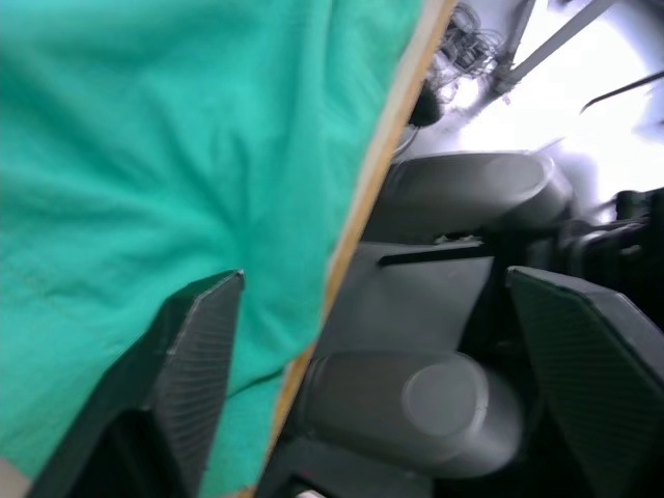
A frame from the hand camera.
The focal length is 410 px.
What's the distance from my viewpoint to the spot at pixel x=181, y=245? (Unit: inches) 4.1
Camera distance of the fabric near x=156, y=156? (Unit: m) 0.105
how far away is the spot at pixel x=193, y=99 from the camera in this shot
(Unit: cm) 11.5
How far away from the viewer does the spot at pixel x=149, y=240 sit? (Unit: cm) 10.3
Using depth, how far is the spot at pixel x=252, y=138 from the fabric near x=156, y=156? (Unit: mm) 29
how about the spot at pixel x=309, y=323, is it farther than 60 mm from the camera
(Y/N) Y
